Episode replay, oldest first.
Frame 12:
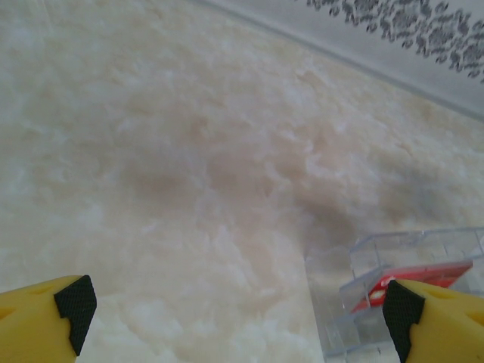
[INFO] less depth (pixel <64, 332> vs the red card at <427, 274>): pixel <64, 332>
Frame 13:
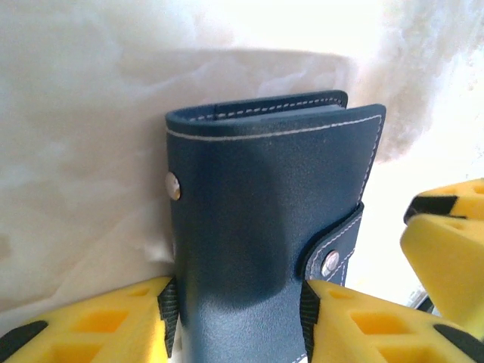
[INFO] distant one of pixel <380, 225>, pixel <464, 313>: pixel <380, 225>
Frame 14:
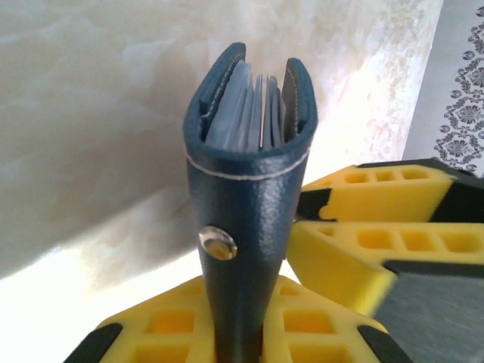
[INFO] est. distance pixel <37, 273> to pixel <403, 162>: 0.153m
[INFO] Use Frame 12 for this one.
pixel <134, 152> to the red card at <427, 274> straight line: 0.262m
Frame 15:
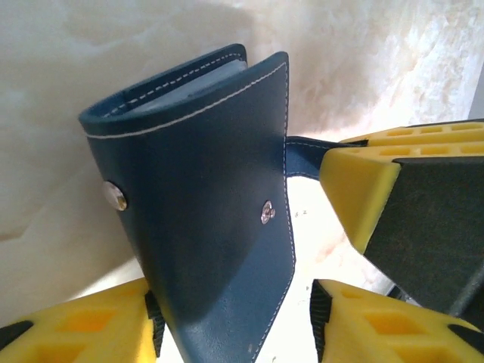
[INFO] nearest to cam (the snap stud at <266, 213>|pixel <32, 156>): pixel <32, 156>
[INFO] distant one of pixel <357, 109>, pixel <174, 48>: pixel <357, 109>
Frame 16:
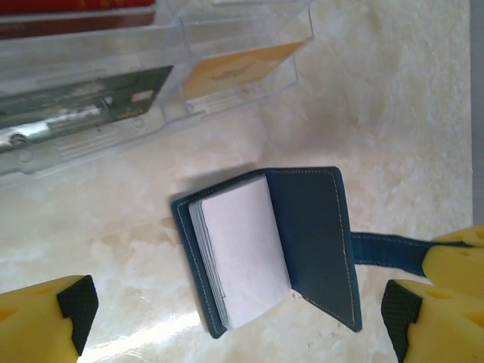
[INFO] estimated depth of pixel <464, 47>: 0.521m
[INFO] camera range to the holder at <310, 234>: 0.196m
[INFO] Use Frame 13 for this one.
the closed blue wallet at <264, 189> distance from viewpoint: 0.073m
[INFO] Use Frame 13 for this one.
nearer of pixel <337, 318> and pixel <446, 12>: pixel <337, 318>
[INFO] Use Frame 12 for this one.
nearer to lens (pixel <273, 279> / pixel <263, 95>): pixel <273, 279>
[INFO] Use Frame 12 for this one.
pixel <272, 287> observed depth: 0.267m
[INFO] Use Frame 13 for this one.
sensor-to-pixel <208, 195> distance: 0.068m
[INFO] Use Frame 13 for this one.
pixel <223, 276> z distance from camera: 0.079m
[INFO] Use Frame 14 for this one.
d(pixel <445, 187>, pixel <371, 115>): 0.213m
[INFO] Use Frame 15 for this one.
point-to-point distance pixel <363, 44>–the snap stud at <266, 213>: 0.131m
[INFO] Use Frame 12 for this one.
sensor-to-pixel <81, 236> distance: 0.240m
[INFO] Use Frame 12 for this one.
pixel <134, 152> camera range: 0.283m
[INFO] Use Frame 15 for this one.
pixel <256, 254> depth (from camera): 0.105m
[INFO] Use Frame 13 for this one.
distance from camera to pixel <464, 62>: 0.184m
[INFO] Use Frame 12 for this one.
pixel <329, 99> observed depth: 0.391m
